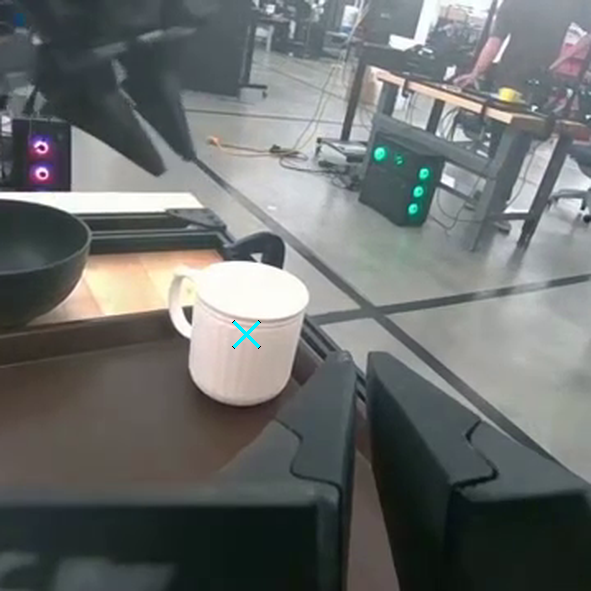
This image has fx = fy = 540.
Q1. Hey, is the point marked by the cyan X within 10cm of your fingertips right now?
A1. Nope

